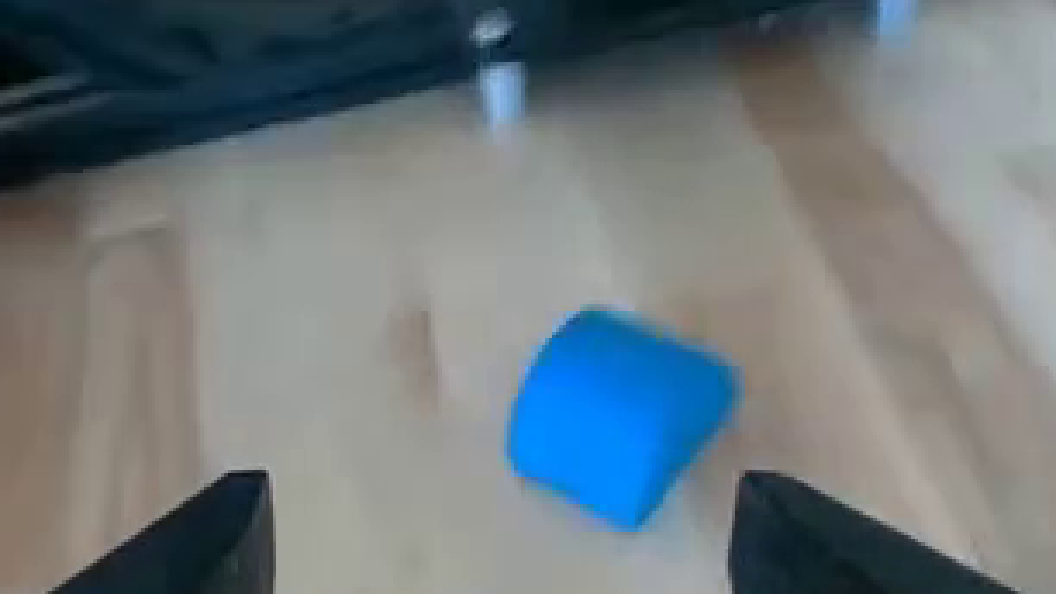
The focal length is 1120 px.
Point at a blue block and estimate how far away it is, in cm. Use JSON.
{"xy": [616, 423], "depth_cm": 21.1}
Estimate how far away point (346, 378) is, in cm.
26.1
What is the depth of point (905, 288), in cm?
24.4
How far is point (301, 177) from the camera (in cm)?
32.1
